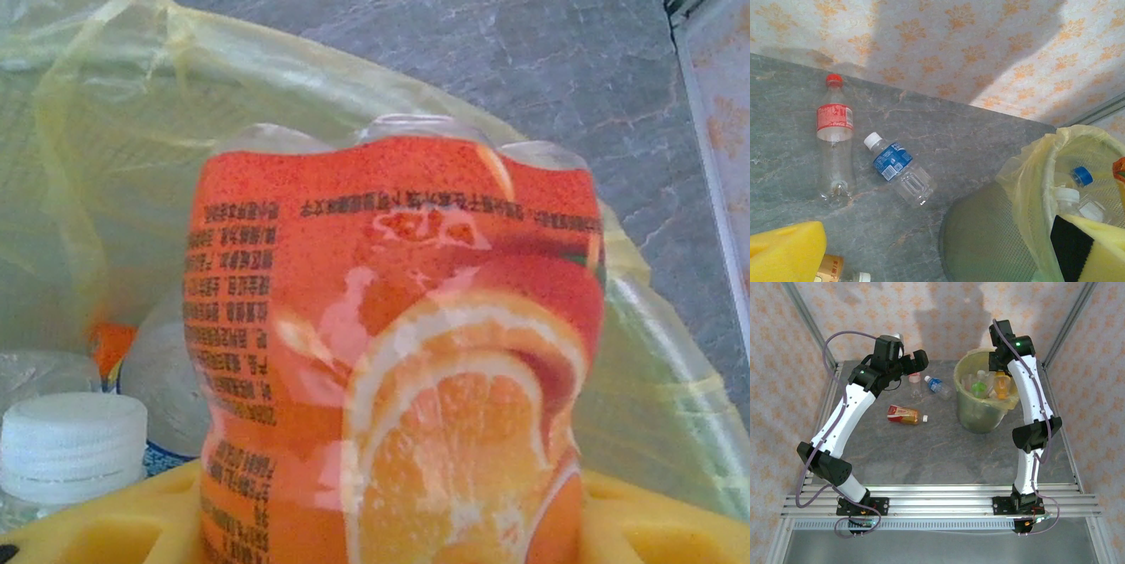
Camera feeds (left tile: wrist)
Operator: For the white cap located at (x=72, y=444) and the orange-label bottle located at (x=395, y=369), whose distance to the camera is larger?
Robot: The white cap.
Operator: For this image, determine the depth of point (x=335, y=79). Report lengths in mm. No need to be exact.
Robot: 107 mm.
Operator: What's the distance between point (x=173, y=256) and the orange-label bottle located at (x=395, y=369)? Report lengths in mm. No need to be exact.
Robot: 151 mm.
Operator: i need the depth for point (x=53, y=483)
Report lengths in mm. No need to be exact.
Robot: 130 mm.
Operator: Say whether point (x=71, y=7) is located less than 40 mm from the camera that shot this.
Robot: No.
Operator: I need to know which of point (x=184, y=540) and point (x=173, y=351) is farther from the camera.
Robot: Point (x=173, y=351).
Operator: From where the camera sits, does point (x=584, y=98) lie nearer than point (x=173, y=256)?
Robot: No.
